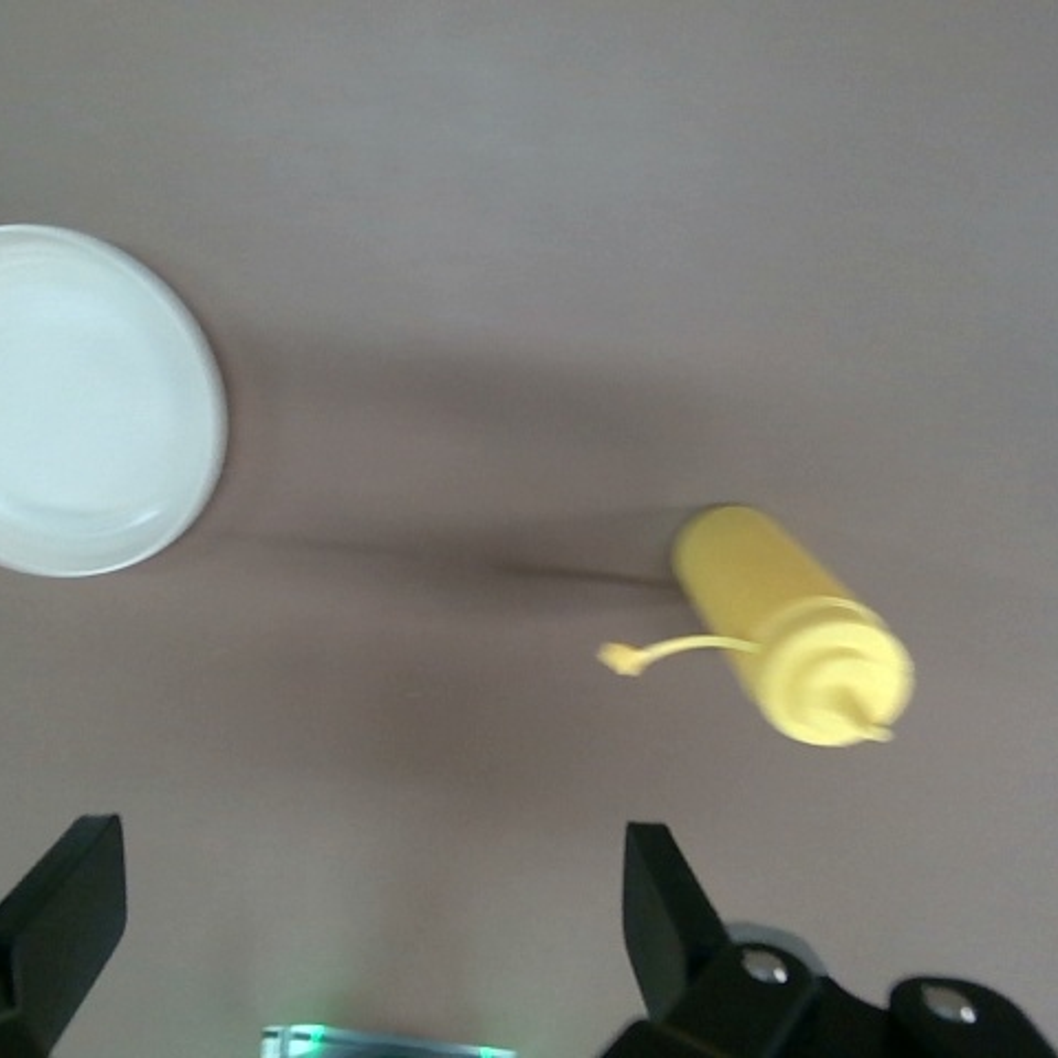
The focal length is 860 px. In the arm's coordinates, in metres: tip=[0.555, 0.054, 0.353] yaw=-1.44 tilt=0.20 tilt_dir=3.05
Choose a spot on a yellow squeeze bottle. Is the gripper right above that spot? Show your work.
Yellow squeeze bottle: pixel (816, 660)
Spot straight below the gripper: (438, 450)
Error right in the image ~ 0.164 m
Error up in the image ~ -0.056 m
Image right, in the arm's axes = (cos(yaw), sin(yaw)) = (cos(-1.44), sin(-1.44)) = (0.130, -0.991)
Image up, in the arm's axes = (-sin(yaw), cos(yaw)) = (0.991, 0.130)
Move = error right * image right + error up * image up = 0.164 * (0.130, -0.991) + (-0.056) * (0.991, 0.130) = (-0.034, -0.170) m
New position = tip + move = (0.555, 0.054) + (-0.034, -0.170) = (0.521, -0.116) m
Length of the move = sqrt((-0.034)**2 + (-0.170)**2) = 0.173 m
Lined up (within 0.02 m)? 0.173 >= 0.02, so no
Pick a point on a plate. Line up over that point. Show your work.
Plate: pixel (42, 384)
Spot straight below the gripper: (438, 450)
Error right in the image ~ -0.229 m
Error up in the image ~ 0.043 m
Image right, in the arm's axes = (cos(yaw), sin(yaw)) = (cos(-1.44), sin(-1.44)) = (0.130, -0.991)
Image up, in the arm's axes = (-sin(yaw), cos(yaw)) = (0.991, 0.130)
Move = error right * image right + error up * image up = -0.229 * (0.130, -0.991) + 0.043 * (0.991, 0.130) = (0.013, 0.233) m
New position = tip + move = (0.555, 0.054) + (0.013, 0.233) = (0.568, 0.287) m
Length of the move = sqrt(0.013**2 + 0.233**2) = 0.233 m
Lined up to begin with (within 0.02 m)? 0.233 >= 0.02, so no
